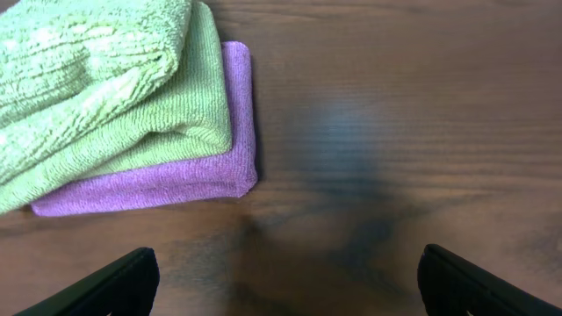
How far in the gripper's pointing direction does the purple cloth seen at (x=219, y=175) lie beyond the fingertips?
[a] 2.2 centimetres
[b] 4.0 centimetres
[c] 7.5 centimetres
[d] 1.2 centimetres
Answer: [c] 7.5 centimetres
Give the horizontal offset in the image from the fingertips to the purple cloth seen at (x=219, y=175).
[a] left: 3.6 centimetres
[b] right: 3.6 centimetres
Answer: [a] left: 3.6 centimetres
